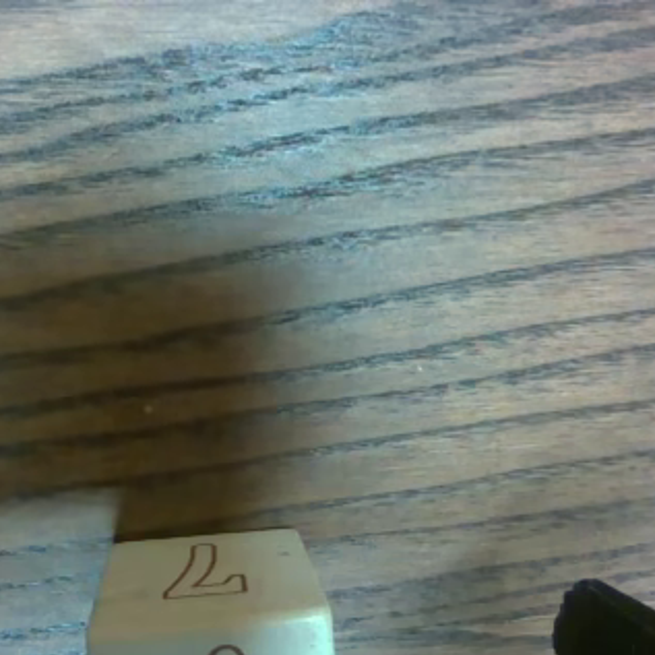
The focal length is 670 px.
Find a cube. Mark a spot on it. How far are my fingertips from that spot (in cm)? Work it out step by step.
Where the fingertips would meet: at (236, 614), depth ≈ 9.5 cm
Cube: at (209, 629), depth ≈ 8.1 cm
Ahead = object depth - fingertip depth = 8.1 - 9.5 = -1.4 cm
Right of the fingertips ≈ -0.3 cm
Down from the fingertips ≈ -0.3 cm
Total distance = √(ahead² + right² + down²) = √((-1.4)² + (-0.3)² + (-0.3)²) = 1.5 cm
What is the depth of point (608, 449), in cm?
11.3
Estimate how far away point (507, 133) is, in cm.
10.5
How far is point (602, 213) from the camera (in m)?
0.11
